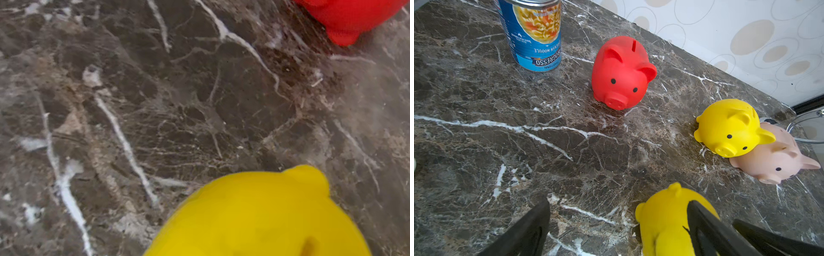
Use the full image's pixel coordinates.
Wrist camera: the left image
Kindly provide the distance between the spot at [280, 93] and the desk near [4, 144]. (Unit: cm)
about 18.5 cm
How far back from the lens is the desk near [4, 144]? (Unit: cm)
about 21.2 cm
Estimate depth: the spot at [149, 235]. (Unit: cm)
about 18.8 cm
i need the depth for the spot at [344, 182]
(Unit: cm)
about 20.6 cm
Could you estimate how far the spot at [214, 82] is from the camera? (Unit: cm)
about 23.8 cm
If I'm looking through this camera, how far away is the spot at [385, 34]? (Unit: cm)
about 27.0 cm
